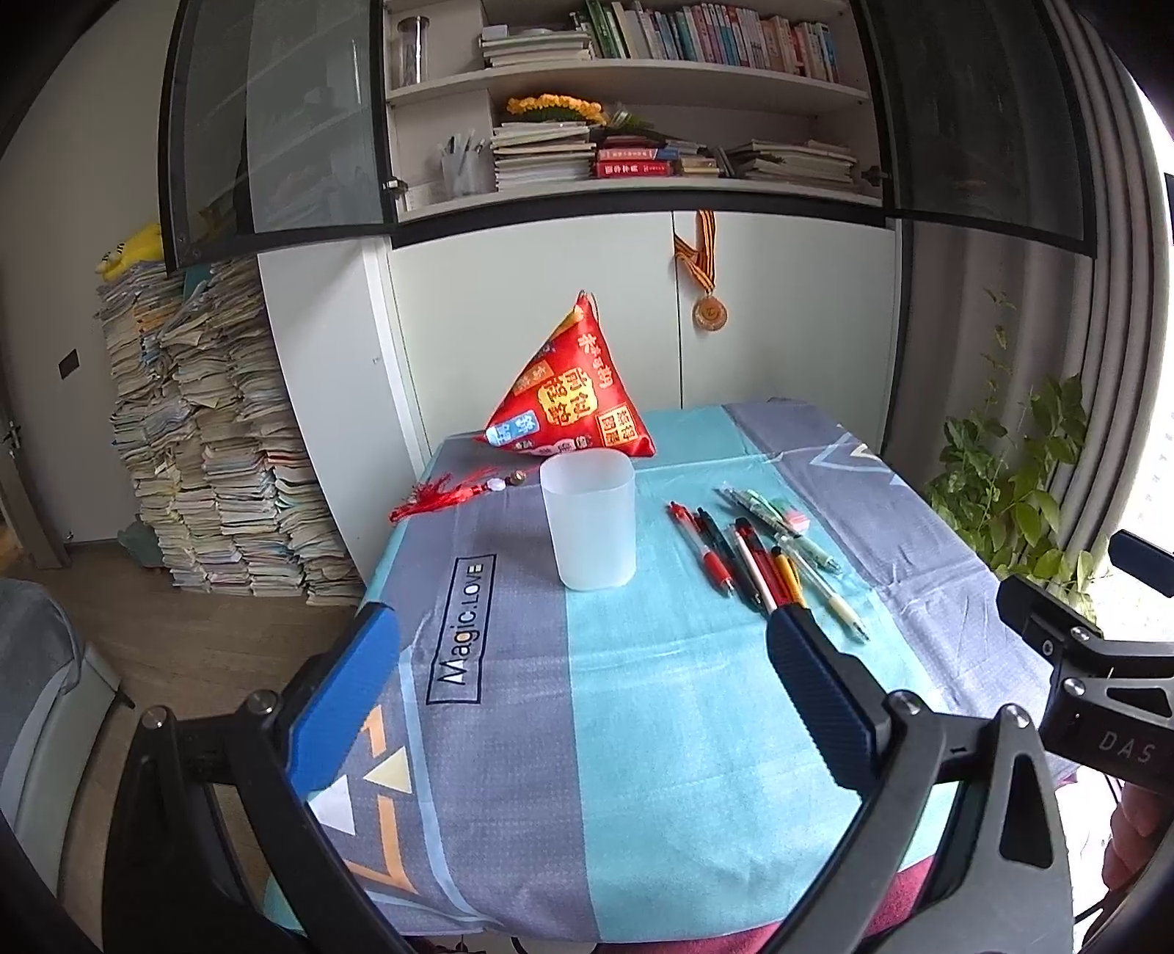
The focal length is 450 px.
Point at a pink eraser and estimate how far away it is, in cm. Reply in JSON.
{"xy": [797, 522], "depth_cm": 39.5}
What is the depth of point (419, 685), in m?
0.280
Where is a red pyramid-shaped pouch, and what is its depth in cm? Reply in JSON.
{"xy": [580, 393], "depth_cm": 49.8}
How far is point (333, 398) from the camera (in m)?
0.751
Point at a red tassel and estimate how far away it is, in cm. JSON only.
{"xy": [434, 500], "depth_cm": 49.2}
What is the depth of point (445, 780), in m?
0.219
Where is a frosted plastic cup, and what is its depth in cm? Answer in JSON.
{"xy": [588, 518], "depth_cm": 32.5}
